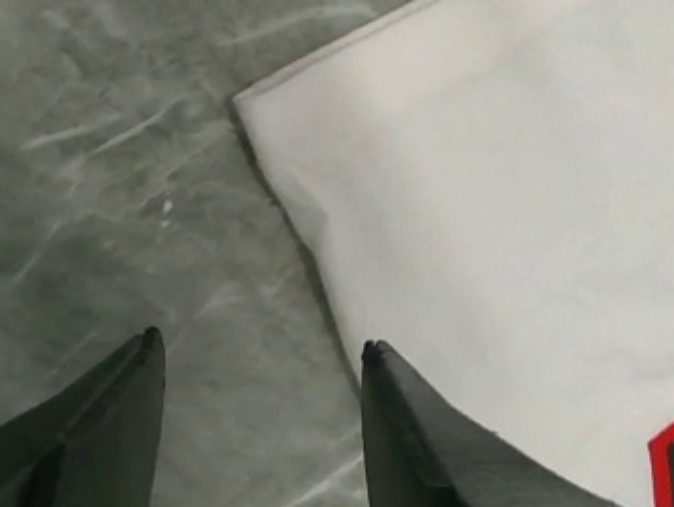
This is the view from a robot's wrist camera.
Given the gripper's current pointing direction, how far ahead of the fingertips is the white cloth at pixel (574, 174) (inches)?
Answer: About 4.8 inches.
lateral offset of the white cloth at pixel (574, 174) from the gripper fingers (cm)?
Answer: Right by 10.4 centimeters.
